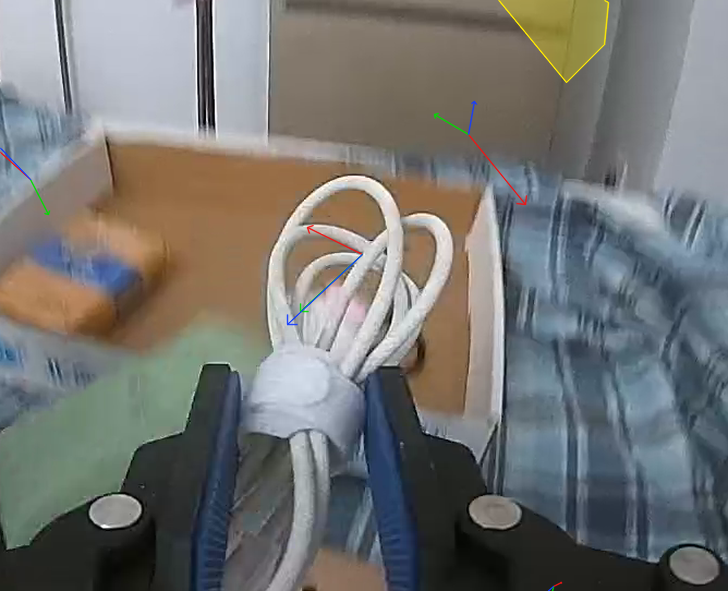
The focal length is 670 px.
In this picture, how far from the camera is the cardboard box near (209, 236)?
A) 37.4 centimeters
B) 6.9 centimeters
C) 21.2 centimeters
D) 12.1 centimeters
A) 37.4 centimeters
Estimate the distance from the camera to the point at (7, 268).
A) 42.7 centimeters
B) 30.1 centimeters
B) 30.1 centimeters
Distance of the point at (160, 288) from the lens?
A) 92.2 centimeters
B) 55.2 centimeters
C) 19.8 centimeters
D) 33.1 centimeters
D) 33.1 centimeters
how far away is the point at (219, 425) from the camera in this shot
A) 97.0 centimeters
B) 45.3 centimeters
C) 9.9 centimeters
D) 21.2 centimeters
C) 9.9 centimeters
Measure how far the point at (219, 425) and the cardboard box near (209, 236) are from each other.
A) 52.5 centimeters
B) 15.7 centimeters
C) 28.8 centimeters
C) 28.8 centimeters
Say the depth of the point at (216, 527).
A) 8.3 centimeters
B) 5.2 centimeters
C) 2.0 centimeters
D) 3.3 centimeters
A) 8.3 centimeters
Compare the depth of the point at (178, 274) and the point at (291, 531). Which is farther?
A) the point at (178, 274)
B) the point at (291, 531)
A) the point at (178, 274)
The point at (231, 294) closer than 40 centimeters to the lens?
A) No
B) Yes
B) Yes
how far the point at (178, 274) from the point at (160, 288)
1.5 centimeters.
